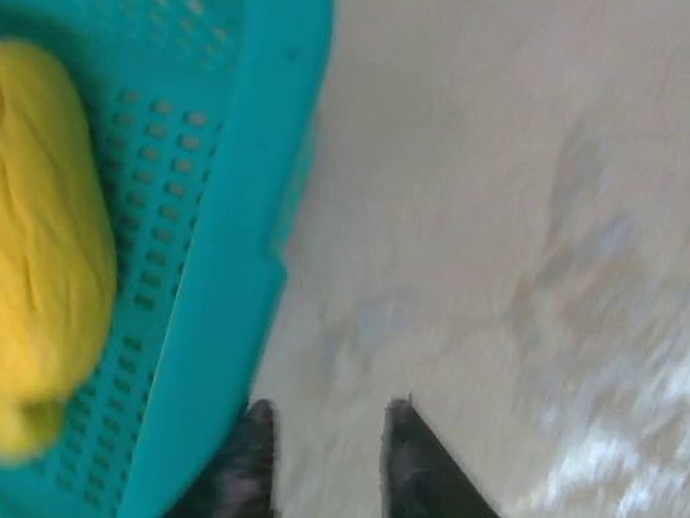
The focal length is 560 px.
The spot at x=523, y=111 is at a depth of 0.170 m.
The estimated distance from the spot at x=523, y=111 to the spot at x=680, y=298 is 0.071 m.
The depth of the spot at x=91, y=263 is 0.183 m.
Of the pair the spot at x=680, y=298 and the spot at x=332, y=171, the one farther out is the spot at x=332, y=171.
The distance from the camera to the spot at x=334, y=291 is 0.194 m.
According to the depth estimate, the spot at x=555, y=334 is 0.174 m from the camera.
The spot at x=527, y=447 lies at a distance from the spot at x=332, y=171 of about 0.109 m.
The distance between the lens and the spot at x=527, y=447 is 0.179 m.
